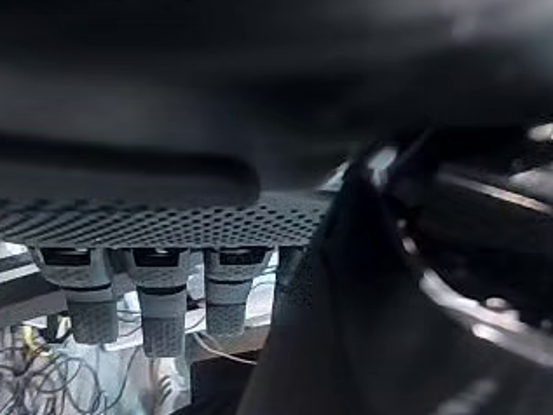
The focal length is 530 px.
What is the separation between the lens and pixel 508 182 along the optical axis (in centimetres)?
5.7

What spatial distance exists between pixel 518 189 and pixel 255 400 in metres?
0.04

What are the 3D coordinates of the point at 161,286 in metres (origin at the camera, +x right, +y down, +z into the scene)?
(-0.033, 0.022, 0.146)

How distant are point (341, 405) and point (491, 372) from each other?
15 millimetres

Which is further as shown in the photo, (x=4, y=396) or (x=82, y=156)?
(x=4, y=396)

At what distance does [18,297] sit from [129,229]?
31.2cm

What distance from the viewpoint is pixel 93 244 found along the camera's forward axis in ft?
0.32

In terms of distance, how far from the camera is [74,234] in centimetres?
8.9

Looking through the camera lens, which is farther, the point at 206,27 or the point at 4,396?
the point at 4,396

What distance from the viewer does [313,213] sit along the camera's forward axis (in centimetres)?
8.6

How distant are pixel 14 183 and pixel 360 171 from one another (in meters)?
0.04

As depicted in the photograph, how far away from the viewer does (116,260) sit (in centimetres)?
13.7

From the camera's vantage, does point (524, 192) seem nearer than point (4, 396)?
Yes

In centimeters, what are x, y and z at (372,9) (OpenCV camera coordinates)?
(0.8, -1.6, 4.9)

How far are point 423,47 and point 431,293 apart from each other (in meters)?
0.02

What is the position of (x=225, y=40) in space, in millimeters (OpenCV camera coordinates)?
(-5, -14, 50)

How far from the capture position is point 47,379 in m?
0.98

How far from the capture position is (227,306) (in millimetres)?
157

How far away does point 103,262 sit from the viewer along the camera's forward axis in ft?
0.42

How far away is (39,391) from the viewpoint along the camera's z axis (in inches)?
37.19
